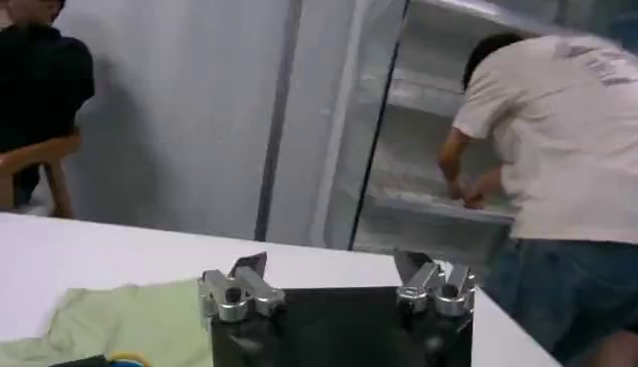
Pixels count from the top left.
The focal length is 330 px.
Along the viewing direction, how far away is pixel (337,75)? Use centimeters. The depth is 170.0 centimeters.
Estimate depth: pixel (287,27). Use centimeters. That's 160.6 centimeters.
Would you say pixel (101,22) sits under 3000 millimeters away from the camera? Yes
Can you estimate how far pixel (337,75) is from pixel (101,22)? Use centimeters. Roughly 111.9 centimeters.
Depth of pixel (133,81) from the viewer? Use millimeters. I'd say 1570 millimeters.
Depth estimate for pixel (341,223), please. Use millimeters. Approximately 1277 millimeters.
